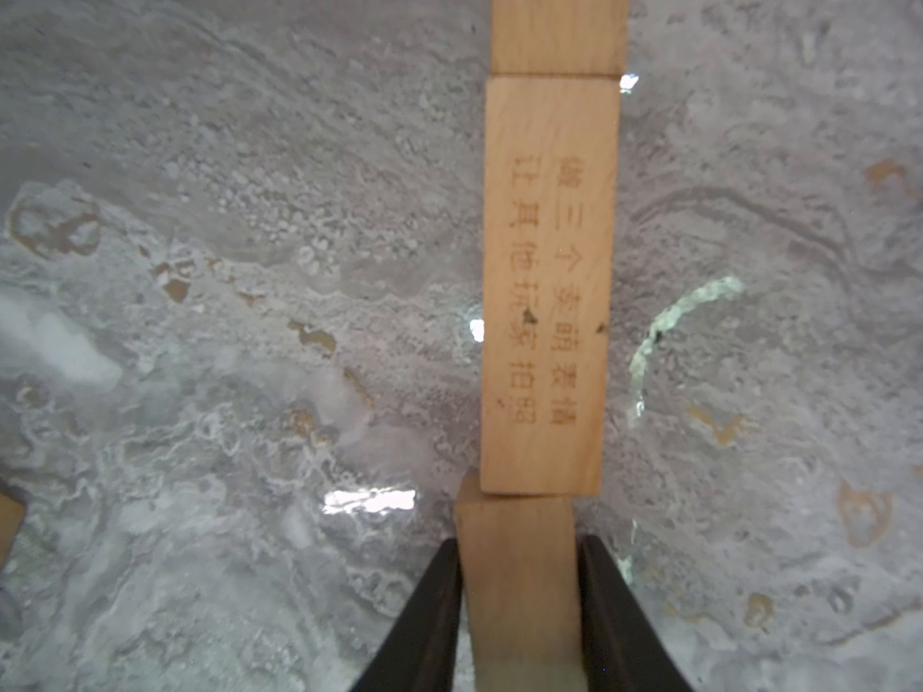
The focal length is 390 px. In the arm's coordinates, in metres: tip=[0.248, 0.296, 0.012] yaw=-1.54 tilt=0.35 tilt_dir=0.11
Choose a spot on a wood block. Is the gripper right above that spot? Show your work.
Wood block: at (517, 605)
Going straight down, the gripper lands at: (518, 560)
Gap right in the picture ≈ 0.000 m
Gap up in the picture ≈ 0.000 m
Picture right, in the arm's axes = (cos(yaw), sin(yaw)) = (cos(-1.54), sin(-1.54)) = (0.031, -1.000)
Picture up, in the arm's axes = (-sin(yaw), cos(yaw)) = (1.000, 0.031)
Move = gap right × picture right + gap up × picture up = 0.000 × (0.031, -1.000) + 0.000 × (1.000, 0.031) = (0.000, 0.000) m
New position = tip + move = (0.248, 0.296) + (0.000, 0.000) = (0.248, 0.296) m
Distance to move = √(0.000² + 0.000²) = 0.000 m
Lined up (within 0.02 m)? 0.000 < 0.02, so yes
